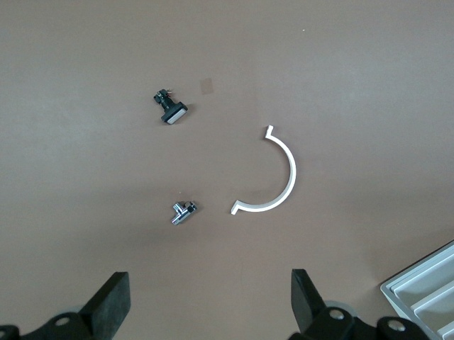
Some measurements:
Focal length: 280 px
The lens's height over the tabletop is 56.2 centimetres.
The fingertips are 40.9 centimetres off the tabletop.
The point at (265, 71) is 0.0 centimetres above the tabletop.
